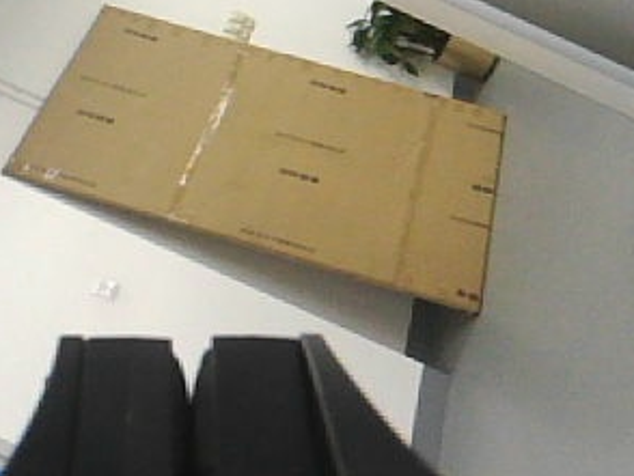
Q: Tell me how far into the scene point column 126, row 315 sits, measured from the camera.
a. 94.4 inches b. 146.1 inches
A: b. 146.1 inches
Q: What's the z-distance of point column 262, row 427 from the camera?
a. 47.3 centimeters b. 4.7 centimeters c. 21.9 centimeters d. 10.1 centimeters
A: d. 10.1 centimeters
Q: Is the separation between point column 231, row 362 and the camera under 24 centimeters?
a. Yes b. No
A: a. Yes
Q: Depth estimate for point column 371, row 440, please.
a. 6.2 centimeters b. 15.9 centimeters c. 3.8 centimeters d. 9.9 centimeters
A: d. 9.9 centimeters
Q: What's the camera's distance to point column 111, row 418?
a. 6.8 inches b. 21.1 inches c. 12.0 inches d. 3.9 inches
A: d. 3.9 inches
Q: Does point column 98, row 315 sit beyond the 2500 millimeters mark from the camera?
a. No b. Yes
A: b. Yes
